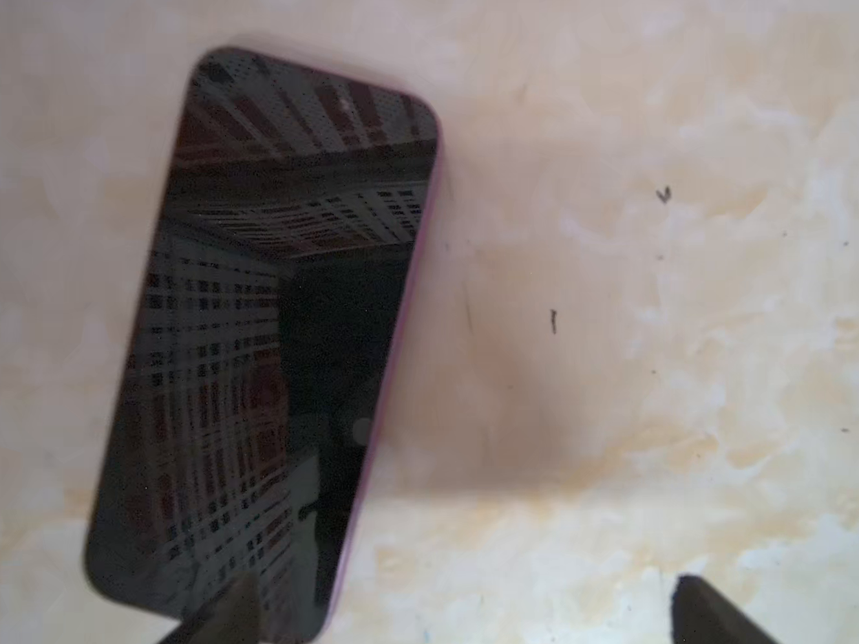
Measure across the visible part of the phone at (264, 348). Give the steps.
Actual size ~ 7.5 cm
Edge pixels: (136, 319), (387, 376)
Apparent size = sqrt((387 - 136)**2 + (376 - 319)**2) = 257 px
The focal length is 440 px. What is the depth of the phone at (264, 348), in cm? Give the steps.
Depth = focal length * actual size / apparent size = 440 * 7.5 / 257 = 12.8 cm
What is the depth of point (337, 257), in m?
0.126
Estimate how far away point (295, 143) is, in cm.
12.6
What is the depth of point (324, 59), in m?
0.127
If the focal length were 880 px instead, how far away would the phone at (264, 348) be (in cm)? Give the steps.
Depth = focal length * actual size / apparent size = 880 * 7.5 / 257 = 25.7 cm
